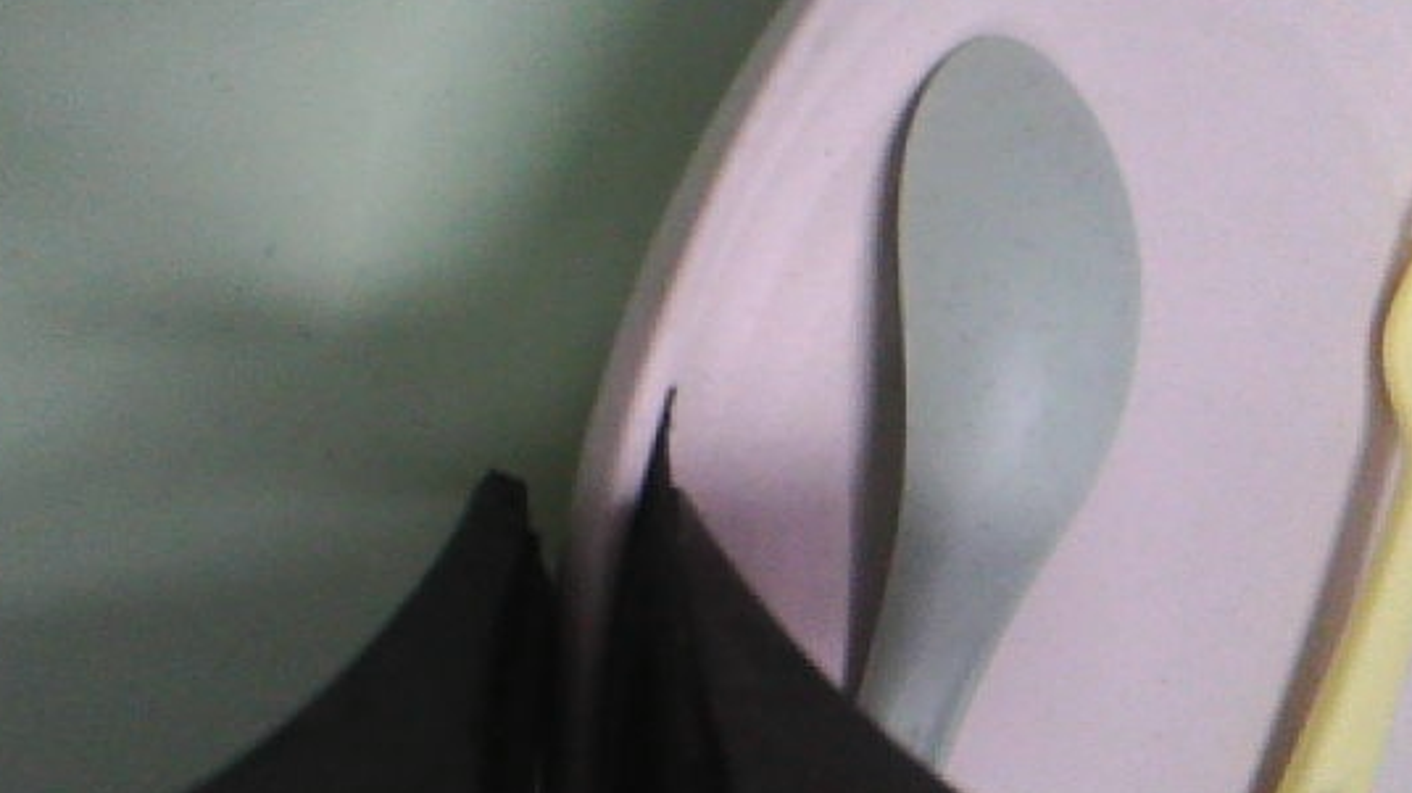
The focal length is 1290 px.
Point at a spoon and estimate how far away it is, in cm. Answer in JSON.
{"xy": [1018, 238], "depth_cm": 15.9}
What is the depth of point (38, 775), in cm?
11.7
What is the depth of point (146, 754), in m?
0.12
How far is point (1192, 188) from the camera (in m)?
0.19
